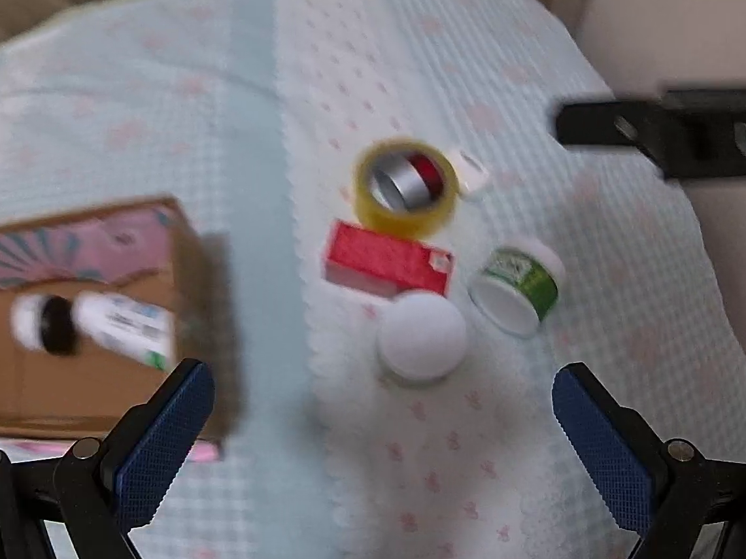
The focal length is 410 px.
If a horizontal line sweeps down the photo from its top edge, which would it touch first, the yellow tape roll or the white bottle seen at 125,325?
A) the white bottle
B) the yellow tape roll

B) the yellow tape roll

Is it wrong to say that the white bottle seen at 125,325 sits right of the yellow tape roll from the camera's point of view?
A) yes
B) no

A) yes

Which way should I push the white bottle seen at 125,325 to get it farther from the yellow tape roll: left or right, from the camera's view?
A) right
B) left

B) left

